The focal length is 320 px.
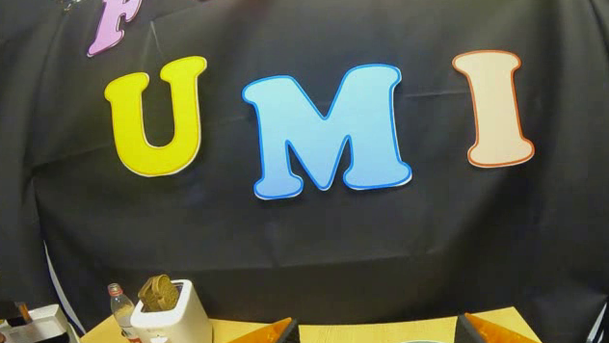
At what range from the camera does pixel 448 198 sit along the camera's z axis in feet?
1.98

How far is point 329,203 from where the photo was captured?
2.150 feet

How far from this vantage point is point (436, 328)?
0.56 metres

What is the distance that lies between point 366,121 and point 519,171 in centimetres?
36.6

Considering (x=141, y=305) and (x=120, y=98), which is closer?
(x=141, y=305)

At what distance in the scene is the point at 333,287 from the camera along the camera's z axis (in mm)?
671

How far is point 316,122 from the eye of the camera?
2.114 feet

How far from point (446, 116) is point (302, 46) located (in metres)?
0.36

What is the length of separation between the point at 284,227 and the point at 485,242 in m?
0.46

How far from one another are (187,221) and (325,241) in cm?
34.9

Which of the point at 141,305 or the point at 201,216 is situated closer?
the point at 141,305

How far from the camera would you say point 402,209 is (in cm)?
62.6

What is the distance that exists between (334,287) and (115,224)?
65.8cm

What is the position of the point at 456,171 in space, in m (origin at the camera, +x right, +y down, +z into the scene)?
(0.318, -0.005, 0.595)

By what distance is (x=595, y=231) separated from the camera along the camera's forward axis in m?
0.47

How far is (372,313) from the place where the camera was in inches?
25.97

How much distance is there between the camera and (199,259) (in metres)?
0.73

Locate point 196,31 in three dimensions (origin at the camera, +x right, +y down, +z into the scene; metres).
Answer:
(-0.295, -0.400, 0.682)

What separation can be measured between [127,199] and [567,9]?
128.7 cm

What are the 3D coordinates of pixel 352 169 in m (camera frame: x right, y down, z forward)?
(0.099, -0.006, 0.639)
